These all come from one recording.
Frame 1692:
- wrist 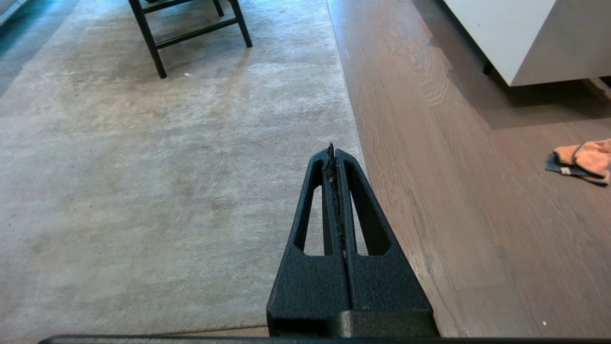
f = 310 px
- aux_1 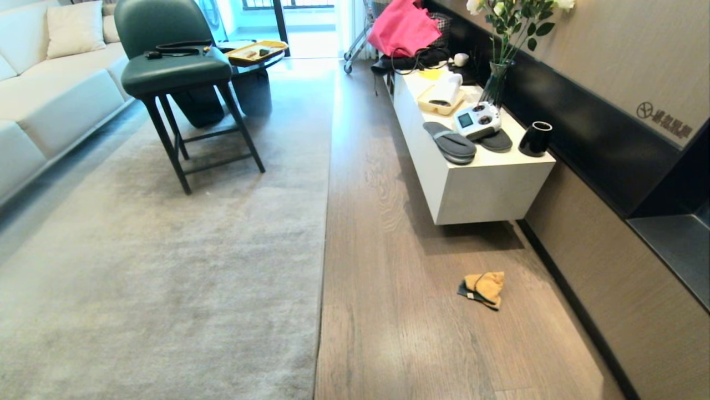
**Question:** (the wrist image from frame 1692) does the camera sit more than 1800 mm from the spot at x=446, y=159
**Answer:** nope

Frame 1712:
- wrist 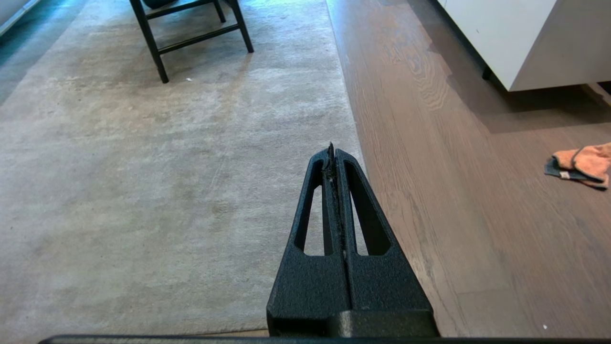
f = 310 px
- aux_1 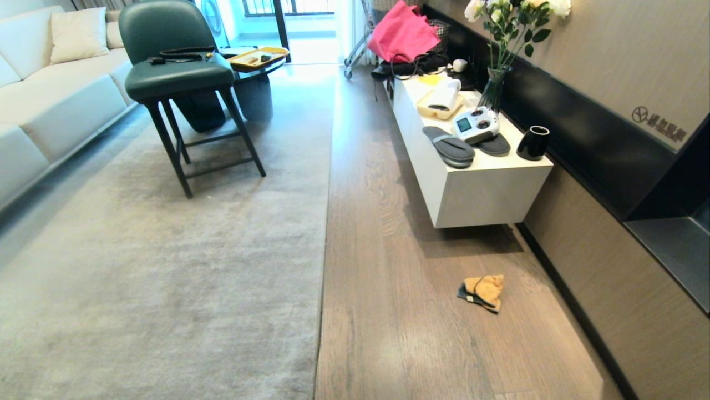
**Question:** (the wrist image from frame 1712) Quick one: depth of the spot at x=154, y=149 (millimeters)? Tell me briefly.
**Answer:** Looks like 1071 mm.

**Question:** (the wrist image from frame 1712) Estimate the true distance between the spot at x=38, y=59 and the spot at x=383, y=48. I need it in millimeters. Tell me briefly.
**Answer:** Just about 1674 mm.

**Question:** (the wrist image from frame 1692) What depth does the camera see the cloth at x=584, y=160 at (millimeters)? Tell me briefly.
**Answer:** 848 mm.

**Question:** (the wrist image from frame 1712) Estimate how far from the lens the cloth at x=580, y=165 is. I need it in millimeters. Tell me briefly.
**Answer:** Approximately 854 mm.

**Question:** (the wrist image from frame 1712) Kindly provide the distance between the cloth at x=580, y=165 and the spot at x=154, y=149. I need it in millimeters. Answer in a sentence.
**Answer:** They're about 1313 mm apart.

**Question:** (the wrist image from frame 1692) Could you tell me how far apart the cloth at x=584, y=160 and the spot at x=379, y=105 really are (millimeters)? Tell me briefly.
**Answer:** Close to 608 mm.

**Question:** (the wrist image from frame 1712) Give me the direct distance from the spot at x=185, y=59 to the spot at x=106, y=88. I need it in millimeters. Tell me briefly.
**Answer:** ~356 mm

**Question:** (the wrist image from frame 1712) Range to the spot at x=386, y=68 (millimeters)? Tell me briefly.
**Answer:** Close to 1261 mm.

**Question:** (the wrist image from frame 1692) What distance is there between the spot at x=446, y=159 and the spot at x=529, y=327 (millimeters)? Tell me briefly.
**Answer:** About 471 mm, straight-line.

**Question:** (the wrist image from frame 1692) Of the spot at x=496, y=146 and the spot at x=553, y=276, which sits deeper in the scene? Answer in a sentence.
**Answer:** The spot at x=496, y=146 lies farther out.

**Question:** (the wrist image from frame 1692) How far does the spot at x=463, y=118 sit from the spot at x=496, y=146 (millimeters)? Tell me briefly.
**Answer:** Straight line: 146 mm.

